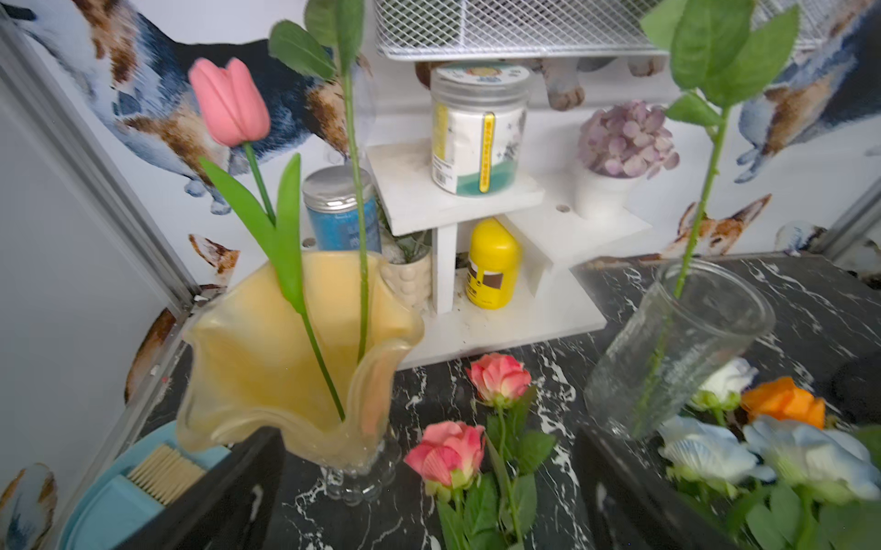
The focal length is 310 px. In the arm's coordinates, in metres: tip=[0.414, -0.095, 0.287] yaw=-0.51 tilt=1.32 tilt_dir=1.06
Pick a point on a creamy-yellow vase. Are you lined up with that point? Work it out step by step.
Creamy-yellow vase: pixel (240, 340)
Spot straight below the gripper: below the image
Gap right in the image ≈ -0.133 m
Gap up in the image ≈ 0.092 m
Image right, in the arm's axes = (cos(yaw), sin(yaw)) = (cos(-0.51), sin(-0.51)) = (0.873, -0.488)
Image up, in the arm's axes = (-sin(yaw), cos(yaw)) = (0.488, 0.873)
Move = gap right × image right + gap up × image up = -0.133 × (0.873, -0.488) + 0.092 × (0.488, 0.873) = (-0.071, 0.145) m
Goal = tip + move = (0.414, -0.095) + (-0.071, 0.145) = (0.343, 0.050) m
Length of the move = √((-0.071)² + 0.145²) = 0.161 m
Lined up (within 0.02 m)? 0.161 ≥ 0.02, so no
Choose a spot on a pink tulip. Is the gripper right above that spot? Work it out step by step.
Pink tulip: pixel (231, 101)
Spot straight below the gripper: below the image
Gap right in the image ≈ -0.119 m
Gap up in the image ≈ 0.159 m
Image right, in the arm's axes = (cos(yaw), sin(yaw)) = (cos(-0.51), sin(-0.51)) = (0.873, -0.488)
Image up, in the arm's axes = (-sin(yaw), cos(yaw)) = (0.488, 0.873)
Move = gap right × image right + gap up × image up = -0.119 × (0.873, -0.488) + 0.159 × (0.488, 0.873) = (-0.026, 0.197) m
Goal = tip + move = (0.414, -0.095) + (-0.026, 0.197) = (0.388, 0.102) m
Length of the move = √((-0.026)² + 0.197²) = 0.199 m
Lined up (within 0.02 m)? 0.199 ≥ 0.02, so no
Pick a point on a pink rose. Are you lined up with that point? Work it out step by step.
Pink rose: pixel (500, 379)
Spot straight below the gripper: below the image
Gap right in the image ≈ 0.080 m
Gap up in the image ≈ 0.149 m
Image right, in the arm's axes = (cos(yaw), sin(yaw)) = (cos(-0.51), sin(-0.51)) = (0.873, -0.488)
Image up, in the arm's axes = (-sin(yaw), cos(yaw)) = (0.488, 0.873)
Move = gap right × image right + gap up × image up = 0.080 × (0.873, -0.488) + 0.149 × (0.488, 0.873) = (0.143, 0.091) m
Goal = tip + move = (0.414, -0.095) + (0.143, 0.091) = (0.557, -0.004) m
Length of the move = √(0.143² + 0.091²) = 0.169 m
Lined up (within 0.02 m)? 0.169 ≥ 0.02, so no
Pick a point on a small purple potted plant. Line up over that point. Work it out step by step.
Small purple potted plant: pixel (625, 142)
Spot straight below the gripper: below the image
Gap right in the image ≈ 0.194 m
Gap up in the image ≈ 0.271 m
Image right, in the arm's axes = (cos(yaw), sin(yaw)) = (cos(-0.51), sin(-0.51)) = (0.873, -0.488)
Image up, in the arm's axes = (-sin(yaw), cos(yaw)) = (0.488, 0.873)
Move = gap right × image right + gap up × image up = 0.194 × (0.873, -0.488) + 0.271 × (0.488, 0.873) = (0.302, 0.142) m
Goal = tip + move = (0.414, -0.095) + (0.302, 0.142) = (0.716, 0.047) m
Length of the move = √(0.302² + 0.142²) = 0.334 m
Lined up to begin with (within 0.02 m)? 0.334 ≥ 0.02, so no
